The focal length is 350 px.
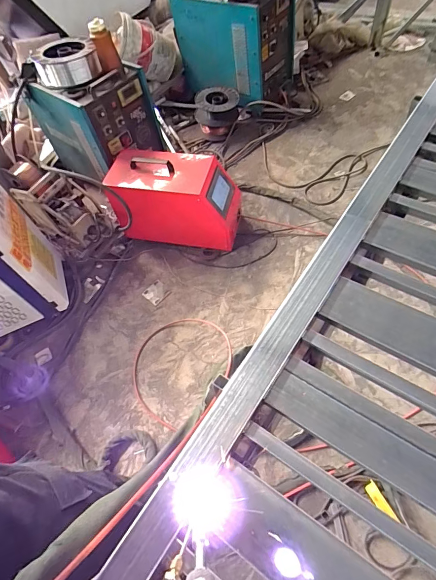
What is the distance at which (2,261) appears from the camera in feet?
4.071

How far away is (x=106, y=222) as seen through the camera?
5.318ft

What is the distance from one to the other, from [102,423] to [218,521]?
1.053 metres

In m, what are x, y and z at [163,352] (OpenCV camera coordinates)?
(-0.225, 0.262, 1.466)

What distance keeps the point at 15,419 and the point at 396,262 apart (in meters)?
1.485

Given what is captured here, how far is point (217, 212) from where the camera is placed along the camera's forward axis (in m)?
1.509

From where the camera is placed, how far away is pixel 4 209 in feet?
4.225

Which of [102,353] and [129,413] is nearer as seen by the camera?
[129,413]

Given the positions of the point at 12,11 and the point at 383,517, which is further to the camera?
the point at 12,11

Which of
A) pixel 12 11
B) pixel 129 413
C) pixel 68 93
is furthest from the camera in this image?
pixel 12 11

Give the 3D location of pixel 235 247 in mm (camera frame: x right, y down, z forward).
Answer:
(84, -208, 1733)

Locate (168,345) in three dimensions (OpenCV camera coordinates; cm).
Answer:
(-20.9, 23.4, 148.2)

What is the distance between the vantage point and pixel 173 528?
0.408 metres

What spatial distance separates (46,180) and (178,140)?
937 millimetres

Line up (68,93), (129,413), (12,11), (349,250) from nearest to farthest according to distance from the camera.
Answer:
(349,250), (129,413), (68,93), (12,11)

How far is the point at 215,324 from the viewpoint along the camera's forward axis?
4.877 feet

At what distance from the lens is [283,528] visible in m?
0.404

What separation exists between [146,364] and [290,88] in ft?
6.311

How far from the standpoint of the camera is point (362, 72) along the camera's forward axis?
230.6 centimetres

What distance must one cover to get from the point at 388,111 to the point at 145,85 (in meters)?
1.468

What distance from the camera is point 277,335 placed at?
0.515 meters

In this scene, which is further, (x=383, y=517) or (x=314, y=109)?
(x=314, y=109)

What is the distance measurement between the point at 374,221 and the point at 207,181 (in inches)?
40.46
